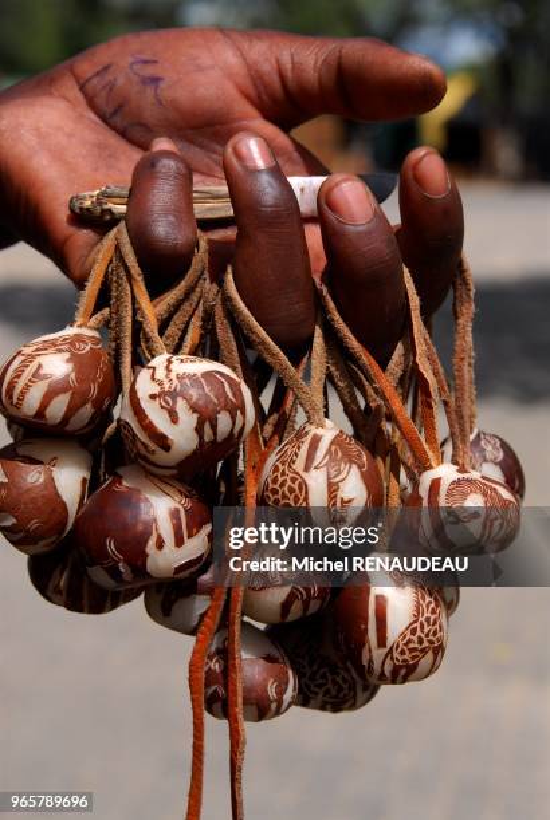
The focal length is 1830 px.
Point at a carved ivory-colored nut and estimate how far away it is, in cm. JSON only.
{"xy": [142, 529], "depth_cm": 50.6}
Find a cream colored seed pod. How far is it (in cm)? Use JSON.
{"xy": [185, 414], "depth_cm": 50.1}
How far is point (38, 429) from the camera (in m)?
0.522
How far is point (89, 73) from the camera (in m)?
0.708
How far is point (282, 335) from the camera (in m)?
0.544
